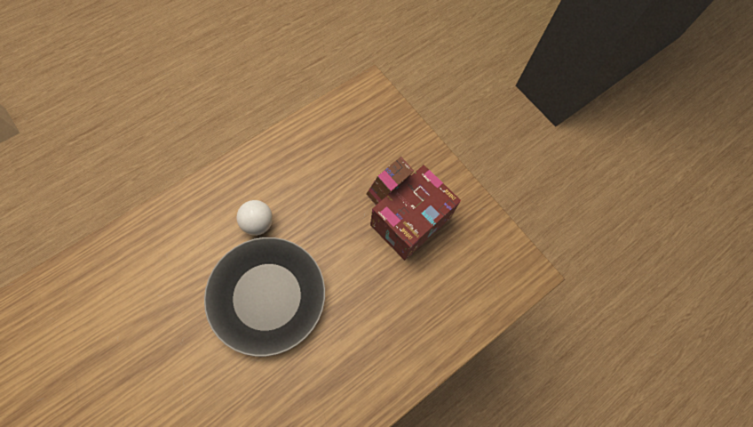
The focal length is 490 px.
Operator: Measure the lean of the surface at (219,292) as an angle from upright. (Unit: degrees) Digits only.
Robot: 61
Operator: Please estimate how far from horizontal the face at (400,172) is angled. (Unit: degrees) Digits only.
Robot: 11
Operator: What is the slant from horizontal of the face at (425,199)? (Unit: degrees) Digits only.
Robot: 0
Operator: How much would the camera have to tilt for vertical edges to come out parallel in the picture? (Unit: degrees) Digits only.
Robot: 69
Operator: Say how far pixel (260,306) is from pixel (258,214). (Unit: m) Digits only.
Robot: 0.16
